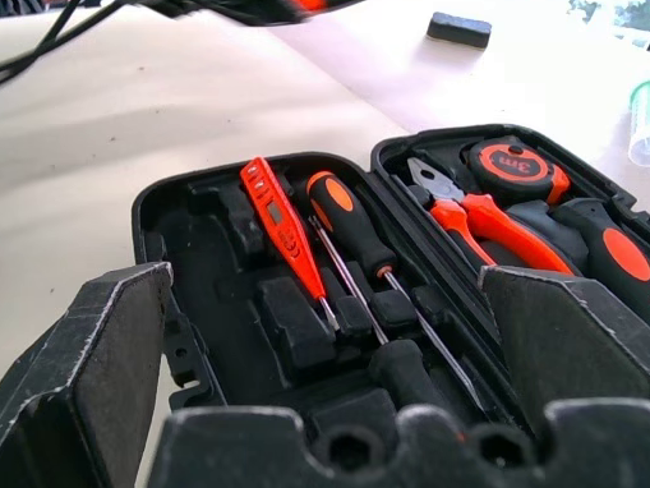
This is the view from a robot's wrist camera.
point 383,72 vs the orange tester pen located at 275,211, which is further away Point 383,72
the screwdriver located at 356,235 vs point 350,404, which is further away The screwdriver located at 356,235
point 416,413 vs point 558,90, which is further away Point 558,90
point 402,328 vs point 317,61, which is further away Point 317,61
Point 519,77 closer than 92 centimetres to the lens? Write 1 for yes and 0 for no. 1
